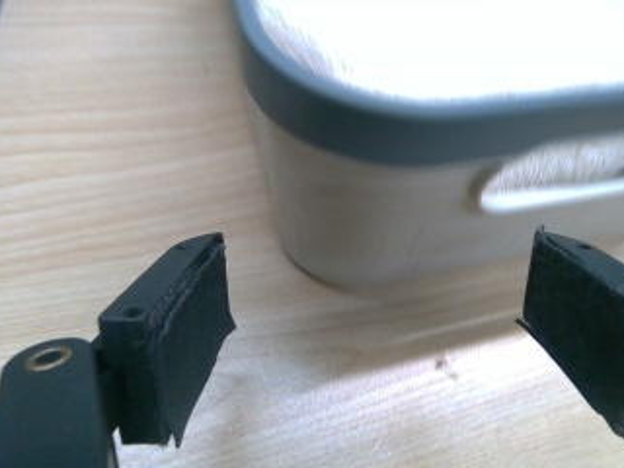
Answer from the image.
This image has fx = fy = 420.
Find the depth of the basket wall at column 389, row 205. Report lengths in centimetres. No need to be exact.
11
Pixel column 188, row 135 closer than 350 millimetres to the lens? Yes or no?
yes
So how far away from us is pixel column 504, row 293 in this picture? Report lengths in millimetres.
170
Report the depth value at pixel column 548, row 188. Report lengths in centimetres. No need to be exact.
12
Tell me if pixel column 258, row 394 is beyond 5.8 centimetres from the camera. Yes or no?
yes
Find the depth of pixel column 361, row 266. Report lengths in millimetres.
148
